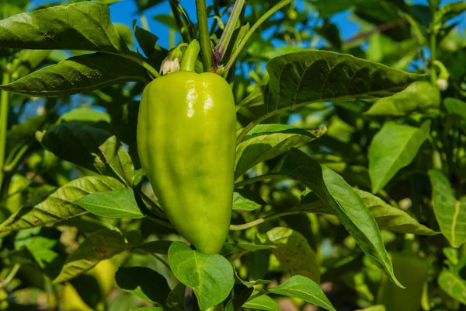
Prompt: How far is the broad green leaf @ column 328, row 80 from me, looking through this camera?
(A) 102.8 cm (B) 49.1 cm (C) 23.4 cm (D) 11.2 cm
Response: B

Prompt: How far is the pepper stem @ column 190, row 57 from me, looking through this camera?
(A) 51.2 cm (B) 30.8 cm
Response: A

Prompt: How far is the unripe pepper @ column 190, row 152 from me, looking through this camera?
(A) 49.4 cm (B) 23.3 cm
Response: A

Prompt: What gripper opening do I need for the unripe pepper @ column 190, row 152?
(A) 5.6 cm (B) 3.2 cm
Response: A

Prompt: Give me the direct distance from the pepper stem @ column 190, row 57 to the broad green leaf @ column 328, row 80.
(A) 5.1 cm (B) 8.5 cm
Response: B

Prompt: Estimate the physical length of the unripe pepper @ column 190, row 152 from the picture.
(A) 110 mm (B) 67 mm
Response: A

